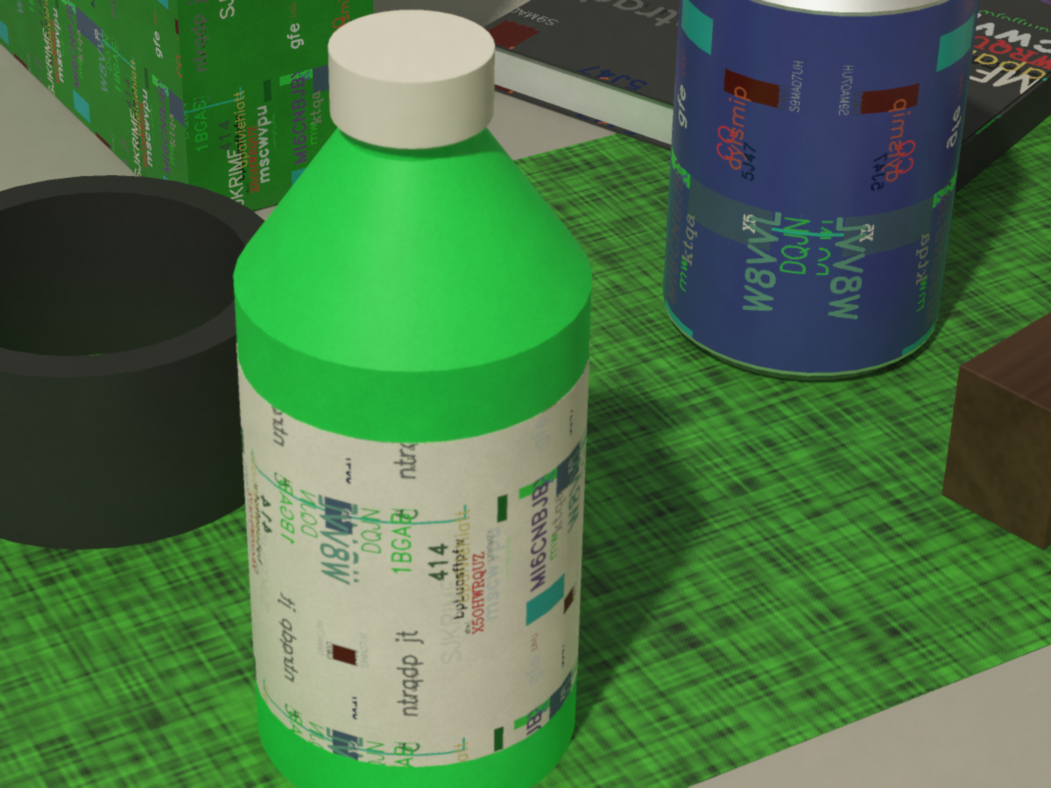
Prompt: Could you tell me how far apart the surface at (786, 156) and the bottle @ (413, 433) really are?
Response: Approx. 18.7cm.

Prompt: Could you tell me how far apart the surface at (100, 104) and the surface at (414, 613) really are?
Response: Approx. 31.0cm.

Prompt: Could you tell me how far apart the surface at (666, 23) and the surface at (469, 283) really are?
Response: Approx. 35.6cm.

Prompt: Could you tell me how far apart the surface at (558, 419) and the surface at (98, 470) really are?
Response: Approx. 14.4cm.

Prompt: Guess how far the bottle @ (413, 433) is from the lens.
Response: Approx. 45.4cm.

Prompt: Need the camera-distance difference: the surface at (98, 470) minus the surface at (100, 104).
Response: Approx. -17.1cm.

